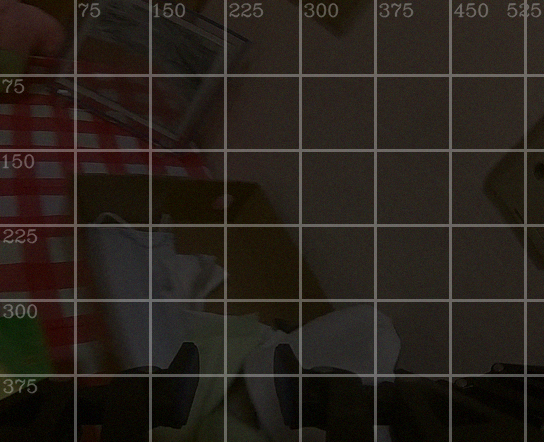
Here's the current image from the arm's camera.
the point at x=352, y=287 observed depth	14.6 in
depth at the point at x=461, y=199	11.6 in
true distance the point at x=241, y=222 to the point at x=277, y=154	3.6 in
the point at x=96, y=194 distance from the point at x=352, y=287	10.0 in
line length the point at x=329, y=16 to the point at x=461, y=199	9.6 in
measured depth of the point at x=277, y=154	18.1 in
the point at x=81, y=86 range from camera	18.3 in
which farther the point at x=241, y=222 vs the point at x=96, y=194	the point at x=241, y=222
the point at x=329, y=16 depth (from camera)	15.5 in
